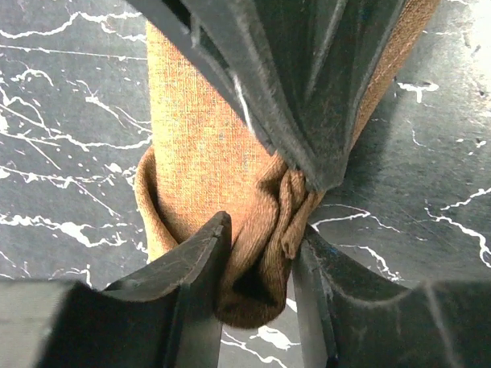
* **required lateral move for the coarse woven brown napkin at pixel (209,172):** left
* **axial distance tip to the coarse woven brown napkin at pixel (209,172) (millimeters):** 35
